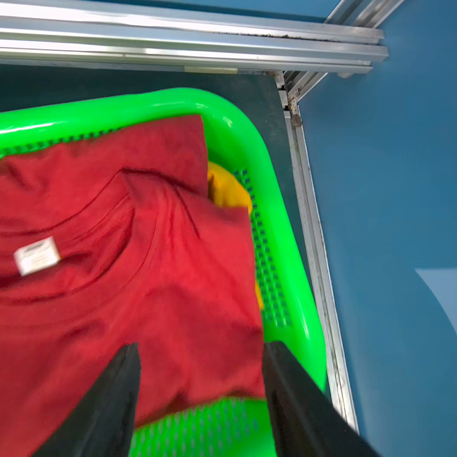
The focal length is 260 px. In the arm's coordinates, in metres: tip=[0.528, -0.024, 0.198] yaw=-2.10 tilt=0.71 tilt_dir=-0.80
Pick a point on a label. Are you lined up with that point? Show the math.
Label: at (38, 256)
Going straight down, the gripper lands at: (163, 320)
Offset right in the picture ≈ -0.096 m
Offset up in the picture ≈ 0.046 m
Picture right, in the arm's axes = (cos(yaw), sin(yaw)) = (cos(-2.10), sin(-2.10)) = (-0.505, -0.863)
Picture up, in the arm's axes = (-sin(yaw), cos(yaw)) = (0.863, -0.505)
Move = offset right * picture right + offset up * picture up = -0.096 * (-0.505, -0.863) + 0.046 * (0.863, -0.505) = (0.088, 0.060) m
Target = tip + move = (0.528, -0.024) + (0.088, 0.060) = (0.616, 0.036) m
Length of the move = sqrt(0.088^2 + 0.060^2) = 0.107 m
Lined up (within 0.02 m)? 0.107 >= 0.02, so no
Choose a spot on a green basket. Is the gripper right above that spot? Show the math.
Green basket: at (226, 427)
Going straight down, the gripper lands at: (163, 320)
Offset right in the picture ≈ 0.053 m
Offset up in the picture ≈ -0.077 m
Picture right, in the arm's axes = (cos(yaw), sin(yaw)) = (cos(-2.10), sin(-2.10)) = (-0.505, -0.863)
Picture up, in the arm's axes = (-sin(yaw), cos(yaw)) = (0.863, -0.505)
Move = offset right * picture right + offset up * picture up = 0.053 * (-0.505, -0.863) + (-0.077) * (0.863, -0.505) = (-0.093, -0.007) m
Target = tip + move = (0.528, -0.024) + (-0.093, -0.007) = (0.435, -0.031) m
Length of the move = sqrt((-0.093)^2 + (-0.007)^2) = 0.093 m
Lined up (within 0.02 m)? 0.093 >= 0.02, so no
